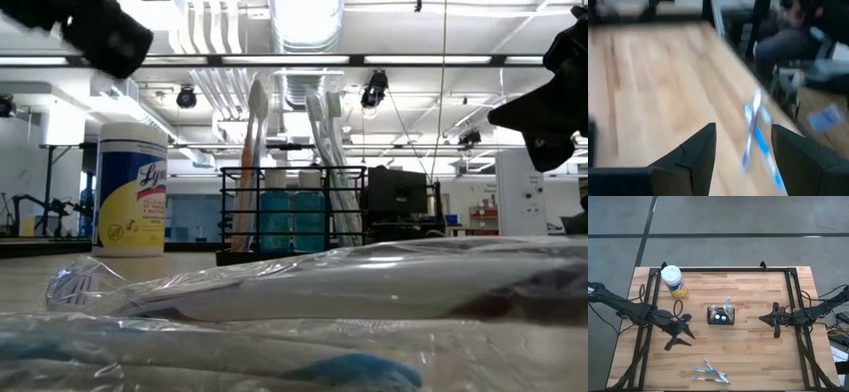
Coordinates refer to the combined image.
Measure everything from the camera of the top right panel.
**Question:** Distance from the point at 716,118 to the point at 830,162 in millimeters? Leave out the unit.
**Answer:** 309

**Question:** how far between the point at 787,171 and the point at 841,162
Report lengths in millimeters. Leave out the unit.
**Answer:** 27

**Question:** Give the depth of the point at 841,162 relative to the camera. Report lengths in millimeters. Leave out the unit.
**Answer:** 59

**Question:** What is the distance between the camera and the point at 693,158 in millimeters? Leave out the unit.
**Answer:** 65

**Question:** What's the camera's distance to the point at 598,163 in millimeters? Leave out the unit.
**Answer:** 276

**Question:** Say which is more distant from the camera: the point at 830,162 or the point at 716,118.
**Answer:** point at 716,118

